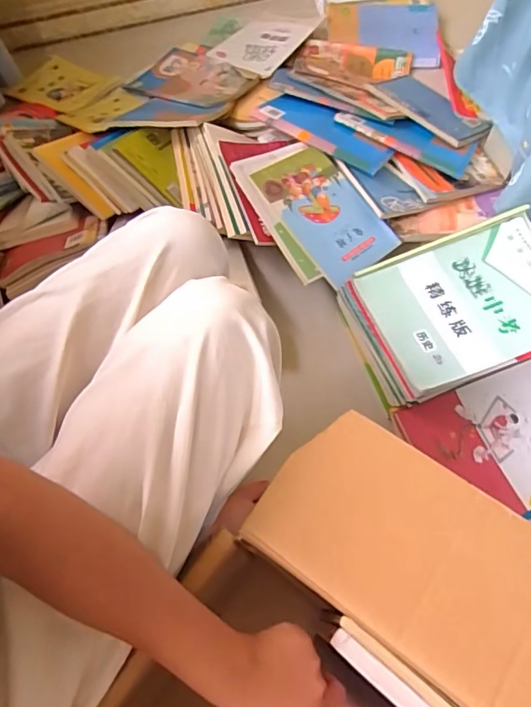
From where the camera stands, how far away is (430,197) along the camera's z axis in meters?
0.890

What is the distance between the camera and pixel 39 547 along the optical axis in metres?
0.303

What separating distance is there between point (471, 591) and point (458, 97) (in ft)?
3.509

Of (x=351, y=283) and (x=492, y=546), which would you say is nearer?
(x=492, y=546)

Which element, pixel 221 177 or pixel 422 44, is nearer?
pixel 221 177

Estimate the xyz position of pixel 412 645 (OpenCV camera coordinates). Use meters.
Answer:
(0.110, 0.219, 0.388)

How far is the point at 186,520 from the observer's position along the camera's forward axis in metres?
0.408

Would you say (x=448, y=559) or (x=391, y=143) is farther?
(x=391, y=143)

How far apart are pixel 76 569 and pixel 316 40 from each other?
123.3 cm

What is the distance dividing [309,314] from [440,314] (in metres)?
0.237

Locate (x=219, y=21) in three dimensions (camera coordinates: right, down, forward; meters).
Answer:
(-0.125, -0.908, 1.298)

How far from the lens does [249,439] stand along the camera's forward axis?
0.441 m

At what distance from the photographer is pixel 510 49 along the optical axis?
806 millimetres

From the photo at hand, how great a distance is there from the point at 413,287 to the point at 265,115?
1.490 feet

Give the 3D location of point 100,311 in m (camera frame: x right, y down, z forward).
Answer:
(-0.148, -0.039, 0.440)

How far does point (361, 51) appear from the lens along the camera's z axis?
3.677 ft

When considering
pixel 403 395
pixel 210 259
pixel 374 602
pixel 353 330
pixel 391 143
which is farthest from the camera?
pixel 391 143

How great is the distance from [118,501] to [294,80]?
0.990 metres

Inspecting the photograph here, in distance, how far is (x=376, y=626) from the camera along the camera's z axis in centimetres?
39.5

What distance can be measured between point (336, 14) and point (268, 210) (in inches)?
28.85

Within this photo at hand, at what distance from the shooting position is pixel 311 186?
844 millimetres

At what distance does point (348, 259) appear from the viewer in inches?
32.02

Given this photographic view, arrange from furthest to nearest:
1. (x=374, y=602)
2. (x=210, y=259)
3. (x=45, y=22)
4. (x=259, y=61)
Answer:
(x=45, y=22), (x=259, y=61), (x=210, y=259), (x=374, y=602)
